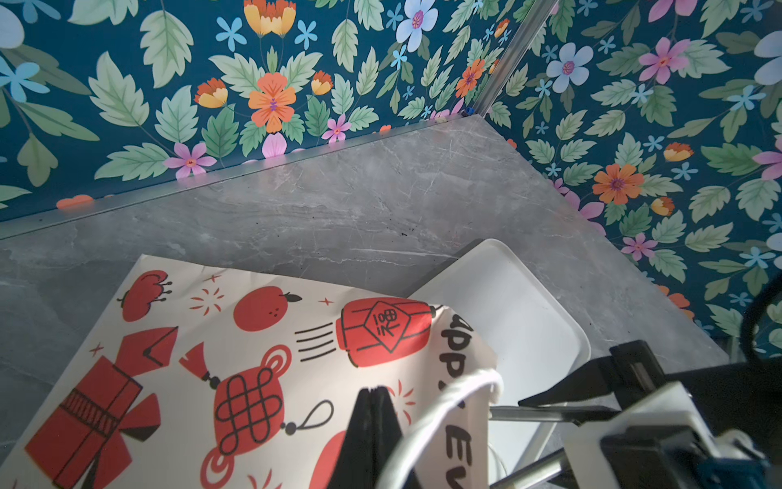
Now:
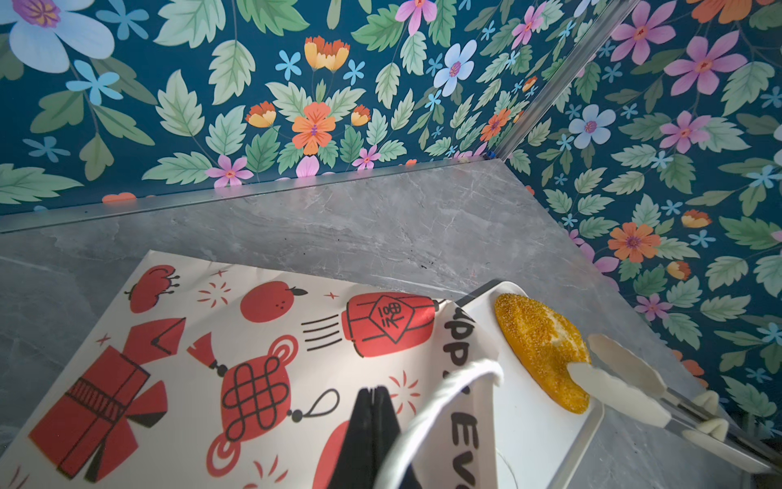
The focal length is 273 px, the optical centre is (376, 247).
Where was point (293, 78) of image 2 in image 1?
[238, 48]
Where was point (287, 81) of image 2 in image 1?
[233, 52]
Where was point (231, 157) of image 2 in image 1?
[188, 144]
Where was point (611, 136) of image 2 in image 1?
[590, 75]
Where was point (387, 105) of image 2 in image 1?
[349, 68]
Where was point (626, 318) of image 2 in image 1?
[612, 261]
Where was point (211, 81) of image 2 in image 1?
[147, 61]
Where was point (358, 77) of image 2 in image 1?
[311, 40]
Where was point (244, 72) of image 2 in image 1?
[182, 47]
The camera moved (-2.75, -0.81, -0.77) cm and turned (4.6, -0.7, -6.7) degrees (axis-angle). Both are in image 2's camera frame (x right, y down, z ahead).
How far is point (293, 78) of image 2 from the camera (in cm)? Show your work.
Match in image 1: (238, 48)
Lens distortion: small, but non-square pixels can throw off triangulation
Depth by eye ≈ 35.0 cm
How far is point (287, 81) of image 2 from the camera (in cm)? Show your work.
Match in image 1: (233, 52)
Lens distortion: small, but non-square pixels can throw off triangulation
Depth by eye ≈ 34.8 cm
